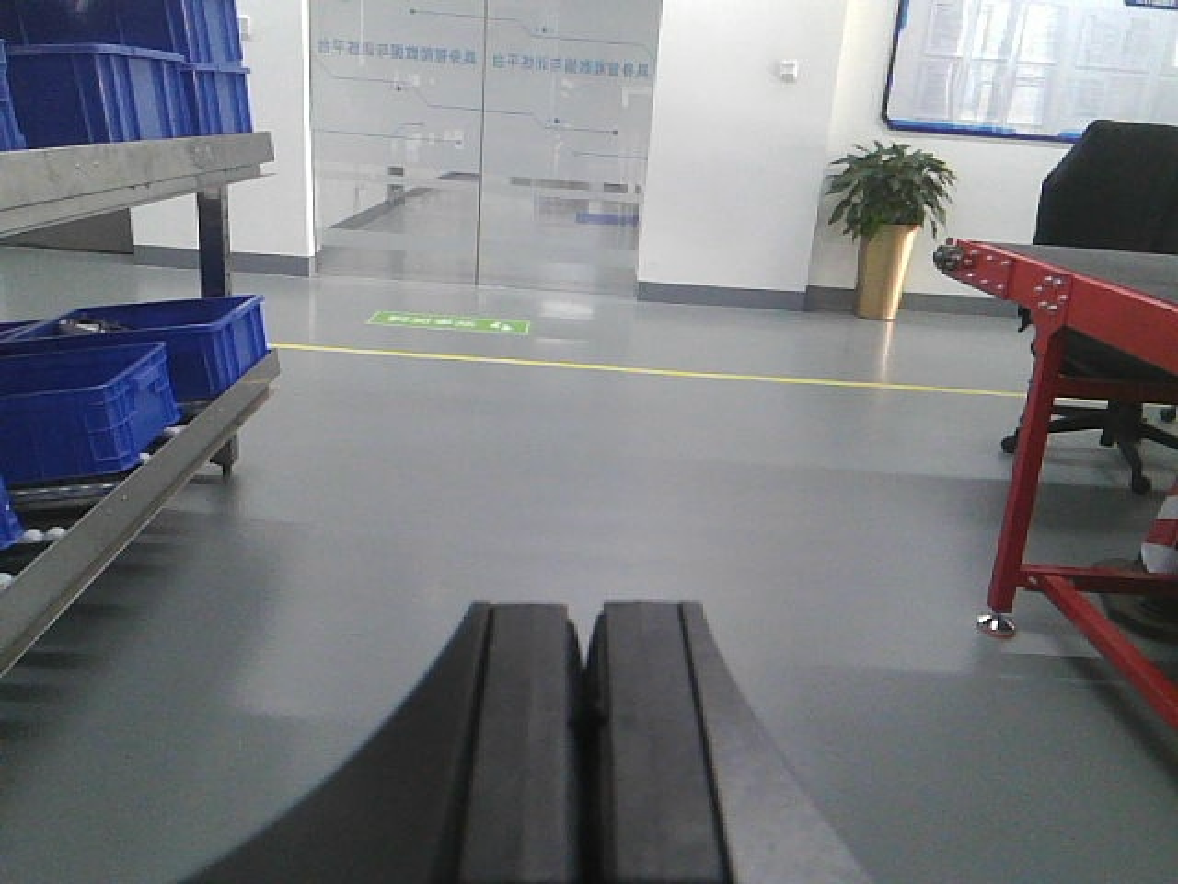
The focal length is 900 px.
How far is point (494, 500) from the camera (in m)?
2.343
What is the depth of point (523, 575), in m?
1.988
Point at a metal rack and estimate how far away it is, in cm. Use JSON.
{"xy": [56, 185], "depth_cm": 117.2}
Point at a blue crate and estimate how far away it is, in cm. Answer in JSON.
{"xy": [80, 409], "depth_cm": 151.9}
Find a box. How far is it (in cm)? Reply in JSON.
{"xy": [214, 87], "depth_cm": 184.8}
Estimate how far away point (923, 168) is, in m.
4.650
